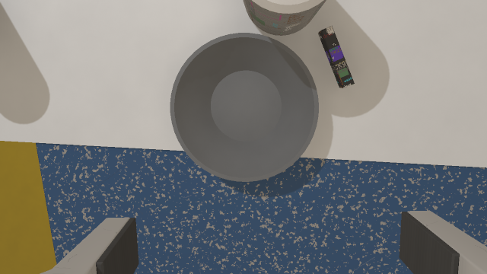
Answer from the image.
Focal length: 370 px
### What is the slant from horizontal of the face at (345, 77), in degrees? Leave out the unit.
0

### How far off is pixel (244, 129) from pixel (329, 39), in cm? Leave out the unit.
11

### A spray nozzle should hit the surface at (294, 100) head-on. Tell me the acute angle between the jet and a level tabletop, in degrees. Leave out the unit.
39

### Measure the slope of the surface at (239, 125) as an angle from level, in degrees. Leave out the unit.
0

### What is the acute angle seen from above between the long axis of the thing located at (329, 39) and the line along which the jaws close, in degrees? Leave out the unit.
68

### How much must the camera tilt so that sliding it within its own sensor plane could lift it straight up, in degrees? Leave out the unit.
80

